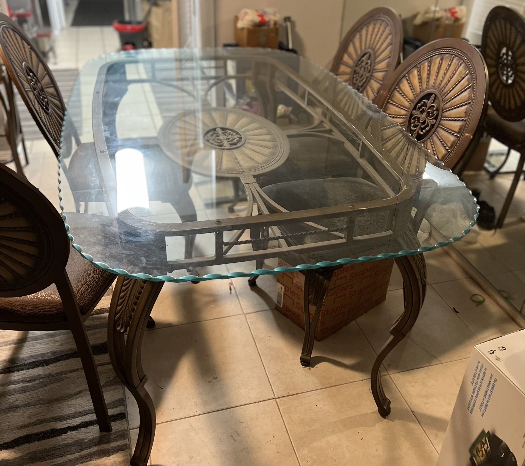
[INFO] the oval glass dining table seen at x=241, y=186 to the curved metal table leg seen at x=403, y=321 dist: 0.66 metres
[INFO] the dining chair seen at x=427, y=120 to the cardboard box seen at x=339, y=294 dist: 0.64 metres
[INFO] the surface at x=376, y=145 to the surface at x=262, y=336 dist: 0.77 metres
[INFO] the surface at x=153, y=358 to the surface at x=516, y=210 dist: 1.67 metres
